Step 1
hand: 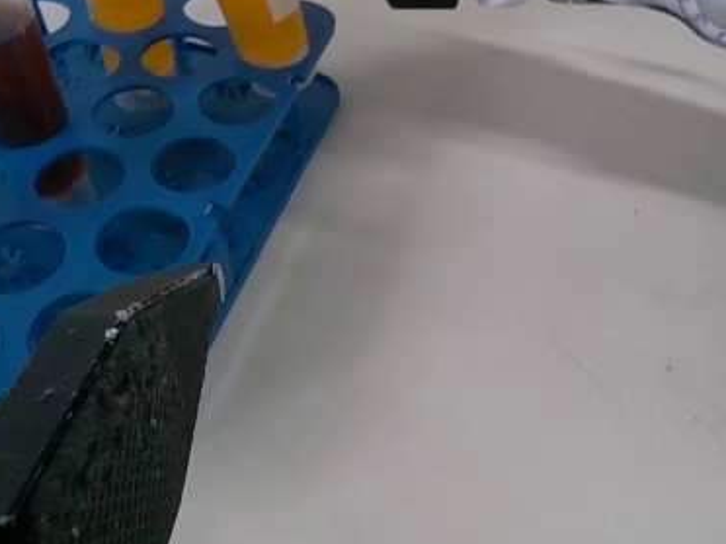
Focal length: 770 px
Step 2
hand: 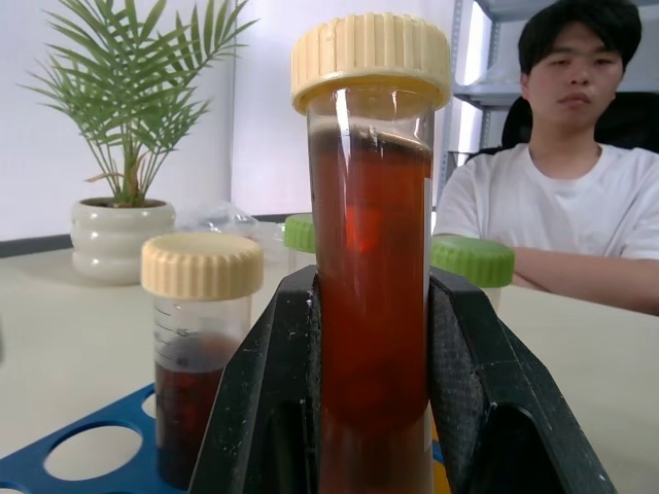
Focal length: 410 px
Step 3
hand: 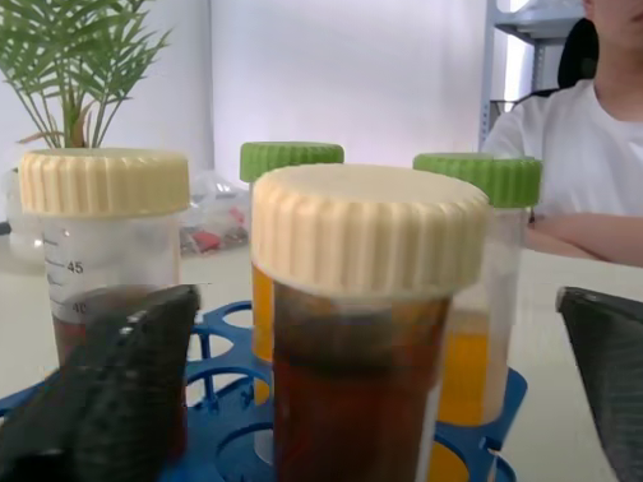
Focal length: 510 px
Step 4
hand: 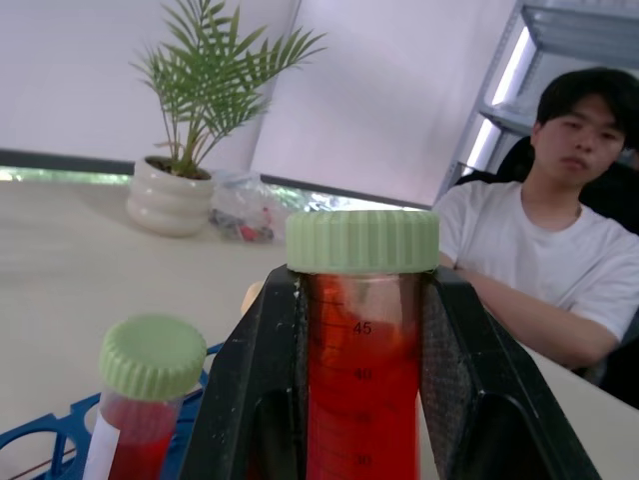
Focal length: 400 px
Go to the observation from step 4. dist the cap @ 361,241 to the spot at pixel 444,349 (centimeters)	2.5
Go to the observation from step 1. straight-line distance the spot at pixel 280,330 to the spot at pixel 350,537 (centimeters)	7.7
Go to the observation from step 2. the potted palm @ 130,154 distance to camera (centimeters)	41.1
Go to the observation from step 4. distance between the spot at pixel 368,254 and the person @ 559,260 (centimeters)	89.9
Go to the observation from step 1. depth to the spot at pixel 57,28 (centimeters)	31.7
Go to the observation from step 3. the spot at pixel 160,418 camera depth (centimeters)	7.7
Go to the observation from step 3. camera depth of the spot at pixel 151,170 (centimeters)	10.6
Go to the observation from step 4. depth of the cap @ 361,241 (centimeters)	7.7
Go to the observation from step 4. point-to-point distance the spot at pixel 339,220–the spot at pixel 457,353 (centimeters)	3.2
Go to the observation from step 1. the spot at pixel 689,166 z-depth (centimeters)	33.5
